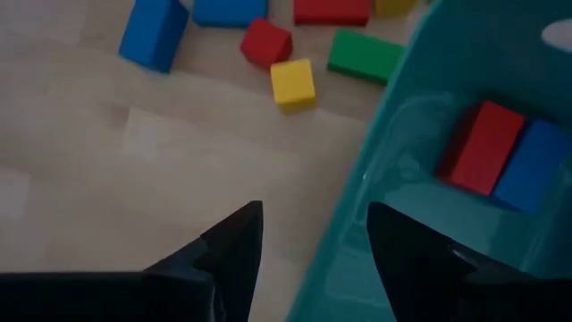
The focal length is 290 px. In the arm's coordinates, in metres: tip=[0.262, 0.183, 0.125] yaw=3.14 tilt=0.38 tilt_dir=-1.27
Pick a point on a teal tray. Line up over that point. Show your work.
Teal tray: pixel (420, 180)
Going straight down, the gripper lands at: (320, 184)
Gap right in the image ≈ 0.080 m
Gap up in the image ≈ 0.004 m
Image right, in the arm's axes = (cos(yaw), sin(yaw)) = (cos(3.14), sin(3.14)) = (-1.000, 0.002)
Image up, in the arm's axes = (-sin(yaw), cos(yaw)) = (-0.002, -1.000)
Move = gap right * image right + gap up * image up = 0.080 * (-1.000, 0.002) + 0.004 * (-0.002, -1.000) = (-0.080, -0.004) m
Goal = tip + move = (0.262, 0.183) + (-0.080, -0.004) = (0.182, 0.179) m
Distance to move = sqrt((-0.080)^2 + (-0.004)^2) = 0.080 m
Lined up before moving (within 0.02 m)? 0.080 >= 0.02, so no
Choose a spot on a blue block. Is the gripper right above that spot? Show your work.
Blue block: pixel (536, 165)
Going straight down, the gripper lands at: (320, 184)
Gap right in the image ≈ 0.150 m
Gap up in the image ≈ 0.016 m
Image right, in the arm's axes = (cos(yaw), sin(yaw)) = (cos(3.14), sin(3.14)) = (-1.000, 0.002)
Image up, in the arm's axes = (-sin(yaw), cos(yaw)) = (-0.002, -1.000)
Move = gap right * image right + gap up * image up = 0.150 * (-1.000, 0.002) + 0.016 * (-0.002, -1.000) = (-0.150, -0.016) m
Goal = tip + move = (0.262, 0.183) + (-0.150, -0.016) = (0.112, 0.167) m
Distance to move = sqrt((-0.150)^2 + (-0.016)^2) = 0.151 m
Lined up (within 0.02 m)? 0.151 >= 0.02, so no
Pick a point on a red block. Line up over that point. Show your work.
Red block: pixel (483, 148)
Going straight down, the gripper lands at: (320, 184)
Gap right in the image ≈ 0.114 m
Gap up in the image ≈ 0.028 m
Image right, in the arm's axes = (cos(yaw), sin(yaw)) = (cos(3.14), sin(3.14)) = (-1.000, 0.002)
Image up, in the arm's axes = (-sin(yaw), cos(yaw)) = (-0.002, -1.000)
Move = gap right * image right + gap up * image up = 0.114 * (-1.000, 0.002) + 0.028 * (-0.002, -1.000) = (-0.114, -0.028) m
Goal = tip + move = (0.262, 0.183) + (-0.114, -0.028) = (0.148, 0.155) m
Distance to move = sqrt((-0.114)^2 + (-0.028)^2) = 0.117 m
Lined up before moving (within 0.02 m)? 0.117 >= 0.02, so no
